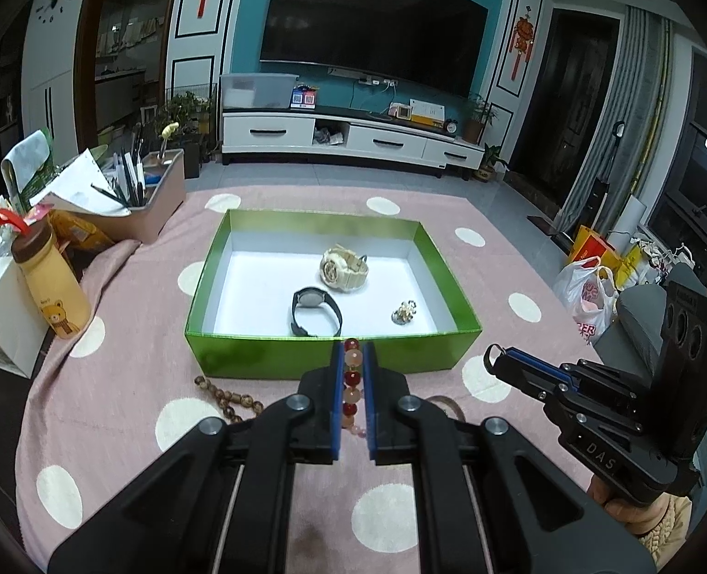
Which is at a greater distance from the camera, point (498, 129) or the black watch at (315, 311)? Answer in a sentence. Answer: When point (498, 129) and the black watch at (315, 311) are compared by camera distance, the farther is point (498, 129).
What's the range from the camera to the small gold trinket at (405, 312)? Answer in a sentence. Answer: From the lens, the small gold trinket at (405, 312) is about 0.338 metres away.
Of the cream watch at (345, 270) and point (560, 119), which one is farther from the camera? Answer in a sentence. Answer: Of point (560, 119) and the cream watch at (345, 270), the one farther from the camera is point (560, 119).
Okay, the beige organizer at (153, 210) versus the green box at (310, 355): which one's closer to the camera? Answer in a sentence. Answer: Of the beige organizer at (153, 210) and the green box at (310, 355), the shallower in depth is the green box.
point (412, 243) vs point (562, 427), which is further away
Answer in a sentence. Answer: Between point (412, 243) and point (562, 427), the greater distance from the camera belongs to point (412, 243).
How far away from the viewer does point (578, 233) sit? Tell me briefly. Answer: From the lens, point (578, 233) is about 1.235 metres away.
Work out how far point (167, 153) is from the camera's viewpoint. Tell me briefly. Answer: The range from the camera to point (167, 153) is 0.407 metres.
Point (367, 182): less than 4.1 metres from camera? (Y/N) Answer: Y
